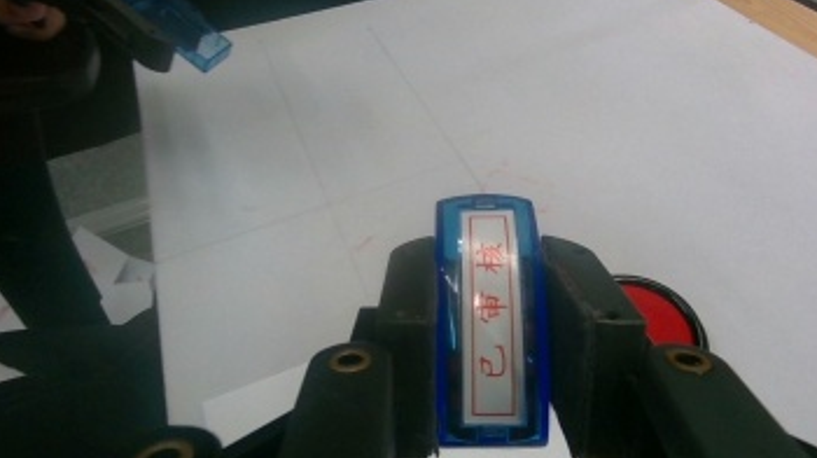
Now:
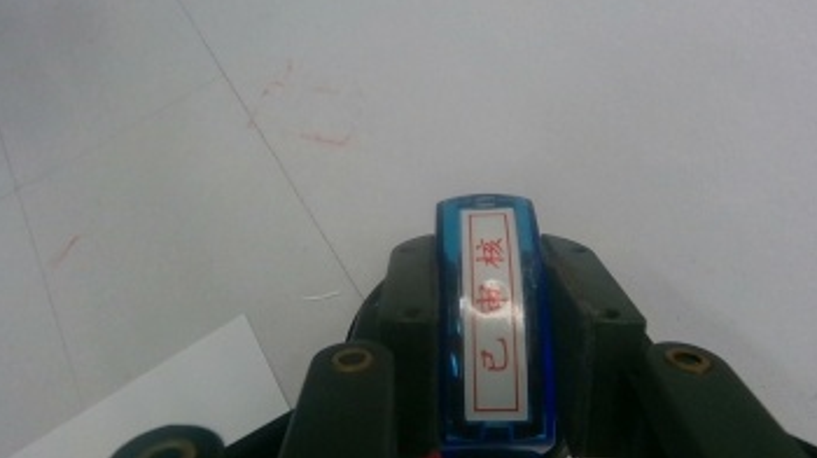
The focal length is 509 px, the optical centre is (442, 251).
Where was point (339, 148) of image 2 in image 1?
[541, 217]
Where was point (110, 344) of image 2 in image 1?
hidden
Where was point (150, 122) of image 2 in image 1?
[416, 181]
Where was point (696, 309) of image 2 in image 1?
[768, 342]
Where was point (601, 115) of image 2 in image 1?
[707, 227]
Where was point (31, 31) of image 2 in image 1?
[333, 115]
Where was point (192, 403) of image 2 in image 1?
hidden
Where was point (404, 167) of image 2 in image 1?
[583, 235]
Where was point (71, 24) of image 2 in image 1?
[359, 115]
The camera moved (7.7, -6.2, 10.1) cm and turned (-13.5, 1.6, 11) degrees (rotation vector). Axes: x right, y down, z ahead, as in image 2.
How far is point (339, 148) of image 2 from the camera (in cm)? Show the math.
Same point in image 1: (541, 217)
Lens distortion: small
Corrected for the turn = (541, 217) rotated by (13.5, -1.6, -11) degrees = (510, 75)
Shift in x = 510 - 339 = 171 px
Pixels from centre = 510 - 442 = 68 px
Depth = (focal length × move right - pixels from centre × move ahead) / shift = (509 × 7.7 - 68 × 10.1) / 171 = (3919.3 - 686.8) / 171 = 3232.5 / 171 = 18.9 cm
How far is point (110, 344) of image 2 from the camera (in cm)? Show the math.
Same point in image 1: hidden, so can't triangulate
Depth by eye ≈ 16.6 cm
